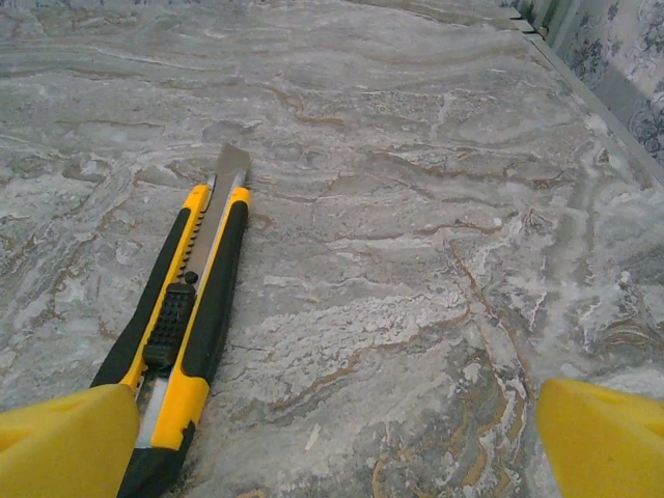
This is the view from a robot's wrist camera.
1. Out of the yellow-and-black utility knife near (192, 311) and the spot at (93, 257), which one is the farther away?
the spot at (93, 257)
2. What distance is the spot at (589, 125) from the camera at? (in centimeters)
about 26.7 cm
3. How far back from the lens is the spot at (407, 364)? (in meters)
about 0.162 m
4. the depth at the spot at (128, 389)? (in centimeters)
about 9.2 cm
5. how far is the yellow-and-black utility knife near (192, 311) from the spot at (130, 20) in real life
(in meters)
about 0.299 m
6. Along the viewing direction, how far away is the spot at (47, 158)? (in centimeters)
about 22.8 cm
